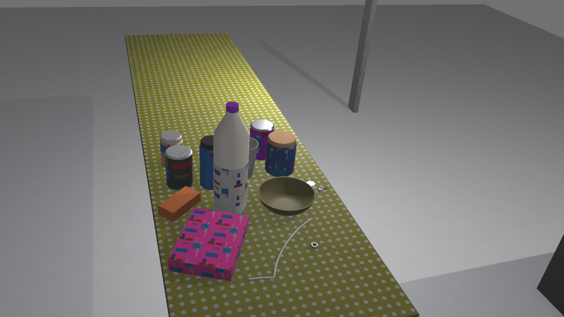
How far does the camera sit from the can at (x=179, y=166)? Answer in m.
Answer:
1.32m.
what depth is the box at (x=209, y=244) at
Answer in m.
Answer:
1.14m.
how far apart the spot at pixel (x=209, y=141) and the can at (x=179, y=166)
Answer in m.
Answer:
0.11m.
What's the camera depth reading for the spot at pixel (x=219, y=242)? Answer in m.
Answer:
1.15m.
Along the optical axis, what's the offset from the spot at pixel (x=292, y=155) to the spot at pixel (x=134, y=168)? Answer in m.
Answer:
1.26m.
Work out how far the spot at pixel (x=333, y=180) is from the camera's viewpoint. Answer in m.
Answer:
2.74m.
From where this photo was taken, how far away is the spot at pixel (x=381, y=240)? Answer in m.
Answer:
2.34m.
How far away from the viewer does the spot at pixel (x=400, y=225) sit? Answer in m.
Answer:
2.45m.
